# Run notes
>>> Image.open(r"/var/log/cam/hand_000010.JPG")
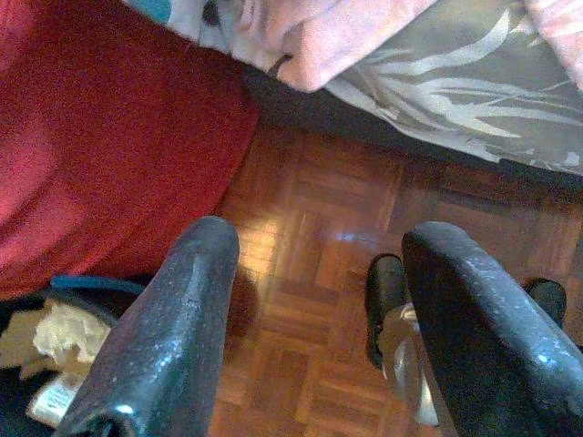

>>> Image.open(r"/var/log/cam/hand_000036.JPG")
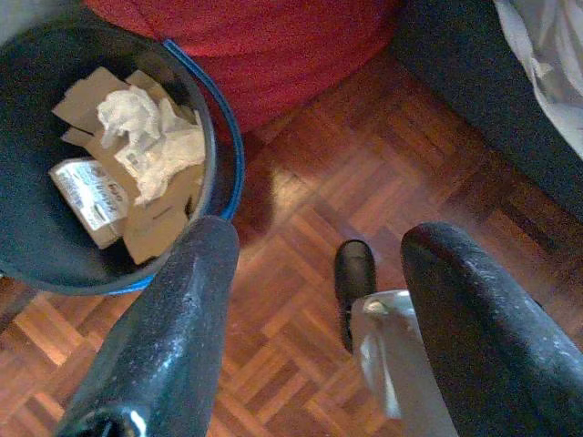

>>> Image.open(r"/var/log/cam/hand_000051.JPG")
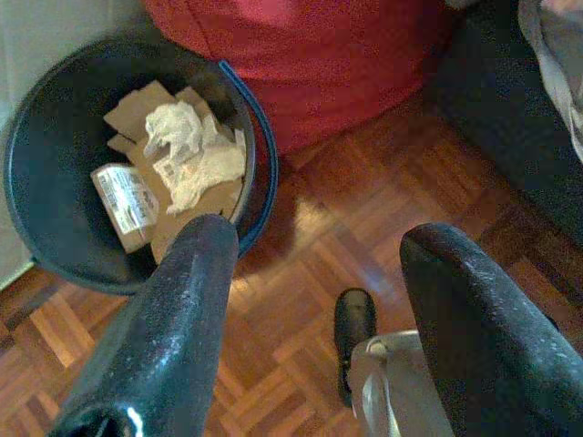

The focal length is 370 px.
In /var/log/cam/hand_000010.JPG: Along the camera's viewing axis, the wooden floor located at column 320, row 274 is sixty-five centimetres out.
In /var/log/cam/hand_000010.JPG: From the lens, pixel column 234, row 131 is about fifty-five centimetres away.
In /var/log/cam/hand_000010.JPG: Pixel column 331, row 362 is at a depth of sixty-five centimetres.
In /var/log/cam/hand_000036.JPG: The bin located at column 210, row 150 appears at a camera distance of thirty-eight centimetres.
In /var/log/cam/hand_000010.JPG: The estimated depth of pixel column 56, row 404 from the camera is fifty-one centimetres.
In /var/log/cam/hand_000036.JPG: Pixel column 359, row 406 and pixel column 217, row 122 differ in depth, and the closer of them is pixel column 217, row 122.
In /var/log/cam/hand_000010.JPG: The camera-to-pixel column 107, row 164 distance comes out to thirty-four centimetres.
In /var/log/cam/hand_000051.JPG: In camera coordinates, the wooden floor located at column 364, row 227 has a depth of sixty-six centimetres.
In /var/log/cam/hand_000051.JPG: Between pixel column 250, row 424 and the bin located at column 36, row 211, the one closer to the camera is the bin located at column 36, row 211.
